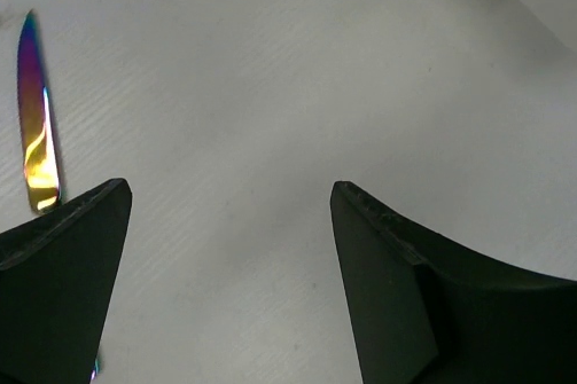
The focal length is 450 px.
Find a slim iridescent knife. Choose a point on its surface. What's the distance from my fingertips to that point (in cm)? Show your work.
Where the fingertips would meet: pixel (230, 190), depth ~ 14.9 cm
Slim iridescent knife: pixel (34, 120), depth ~ 26.3 cm
Forward = object depth - fingertip depth = 26.3 - 14.9 = 11.4 cm
Right of the fingertips ~ -11.9 cm
Down from the fingertips ~ -2.8 cm
Distance = sqrt(forward**2 + right**2 + down**2) = sqrt(11.4**2 + (-11.9)**2 + (-2.8)**2) = 16.7 cm
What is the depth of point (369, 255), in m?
0.105
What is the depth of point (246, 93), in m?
0.276
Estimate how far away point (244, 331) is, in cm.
27.4
